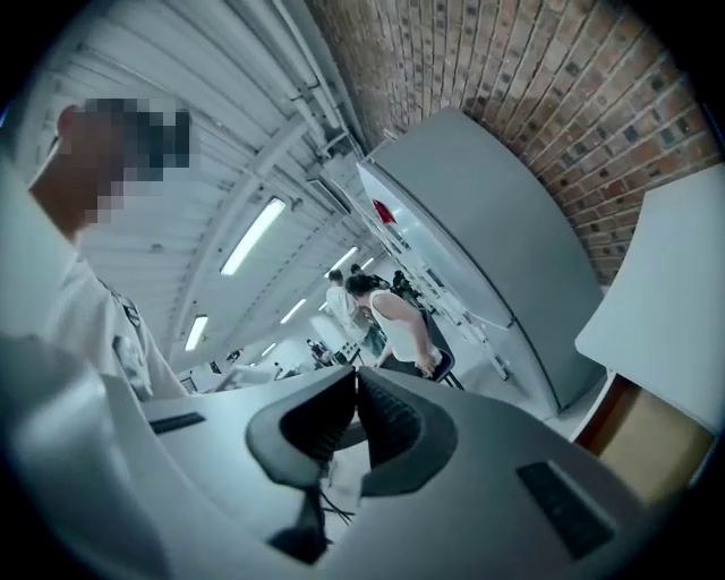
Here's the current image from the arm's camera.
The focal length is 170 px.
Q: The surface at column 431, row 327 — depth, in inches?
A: 41.8in
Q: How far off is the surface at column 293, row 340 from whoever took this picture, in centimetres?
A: 383.8cm
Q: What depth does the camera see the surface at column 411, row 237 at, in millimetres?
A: 834mm
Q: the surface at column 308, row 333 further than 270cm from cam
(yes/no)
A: yes
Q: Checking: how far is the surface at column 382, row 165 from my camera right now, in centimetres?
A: 60.1cm
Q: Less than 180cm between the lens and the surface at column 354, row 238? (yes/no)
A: no
